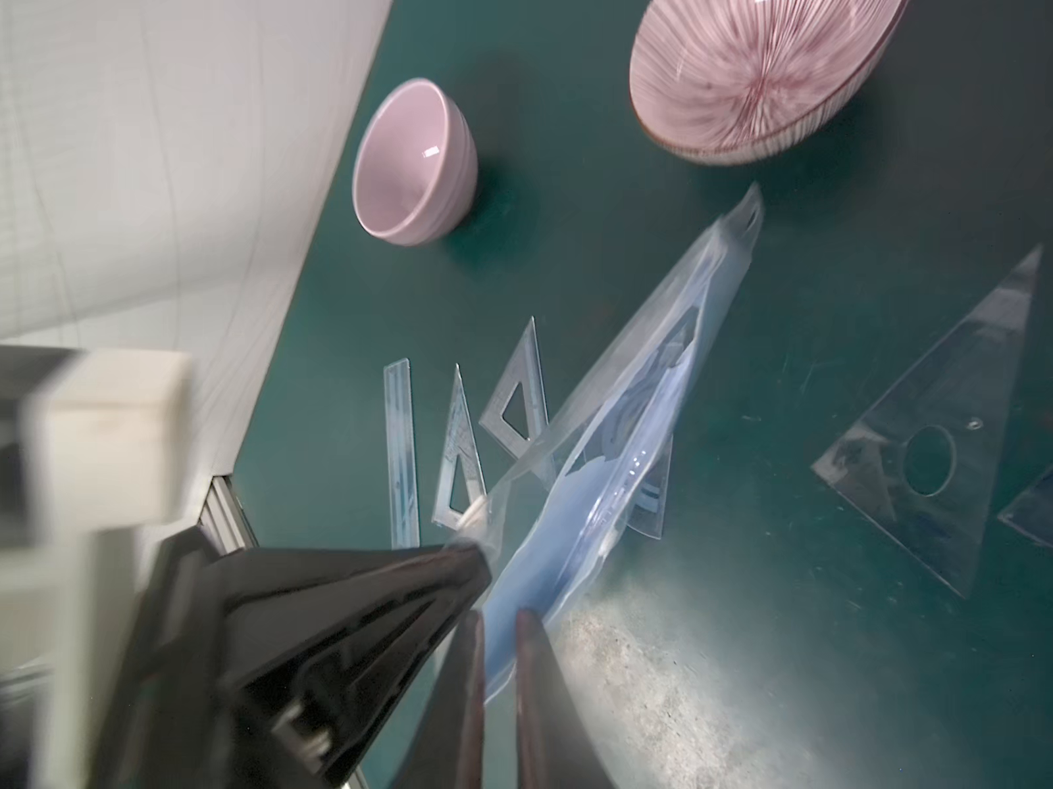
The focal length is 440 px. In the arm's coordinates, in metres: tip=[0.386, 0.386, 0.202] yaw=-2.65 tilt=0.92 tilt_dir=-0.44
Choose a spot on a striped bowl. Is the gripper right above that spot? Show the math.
Striped bowl: pixel (746, 72)
Spot straight below the gripper: (709, 554)
Error right in the picture ≈ 0.047 m
Error up in the picture ≈ 0.236 m
Picture right, in the arm's axes = (cos(yaw), sin(yaw)) = (cos(-2.65), sin(-2.65)) = (-0.882, -0.472)
Picture up, in the arm's axes = (-sin(yaw), cos(yaw)) = (0.472, -0.882)
Move = error right * picture right + error up * picture up = 0.047 * (-0.882, -0.472) + 0.236 * (0.472, -0.882) = (0.070, -0.230) m
Goal = tip + move = (0.386, 0.386) + (0.070, -0.230) = (0.456, 0.156) m
Distance to move = sqrt(0.070^2 + (-0.230)^2) = 0.240 m
Lined up (within 0.02 m)? 0.240 >= 0.02, so no
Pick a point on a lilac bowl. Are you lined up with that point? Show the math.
Lilac bowl: pixel (417, 152)
Spot straight below the gripper: (709, 554)
Error right in the picture ≈ -0.193 m
Error up in the picture ≈ 0.295 m
Picture right, in the arm's axes = (cos(yaw), sin(yaw)) = (cos(-2.65), sin(-2.65)) = (-0.882, -0.472)
Picture up, in the arm's axes = (-sin(yaw), cos(yaw)) = (0.472, -0.882)
Move = error right * picture right + error up * picture up = -0.193 * (-0.882, -0.472) + 0.295 * (0.472, -0.882) = (0.309, -0.169) m
Goal = tip + move = (0.386, 0.386) + (0.309, -0.169) = (0.695, 0.217) m
Distance to move = sqrt(0.309^2 + (-0.169)^2) = 0.352 m
Lined up (within 0.02 m)? 0.352 >= 0.02, so no
